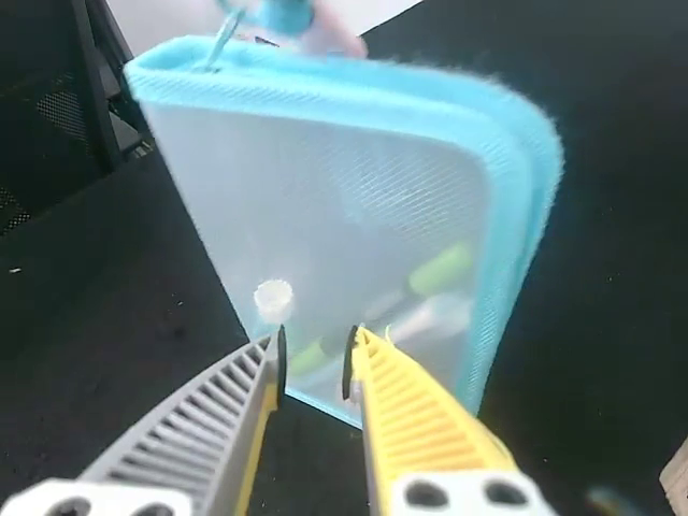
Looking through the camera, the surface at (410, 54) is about 0.569 metres away.
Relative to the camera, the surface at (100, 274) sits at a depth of 0.427 metres.
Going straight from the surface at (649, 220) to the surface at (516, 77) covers 0.215 metres.
